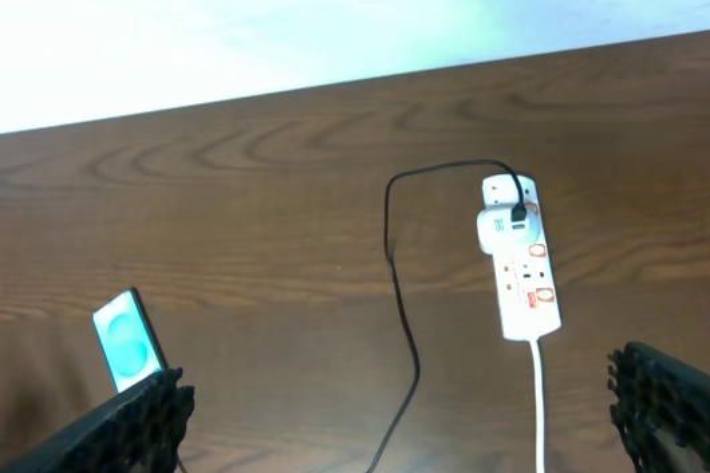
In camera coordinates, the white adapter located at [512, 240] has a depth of 501 mm.
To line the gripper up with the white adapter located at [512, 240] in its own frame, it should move 148 mm to the right and 146 mm down.
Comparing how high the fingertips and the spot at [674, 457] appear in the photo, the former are higher.
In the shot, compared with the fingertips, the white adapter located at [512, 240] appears higher.
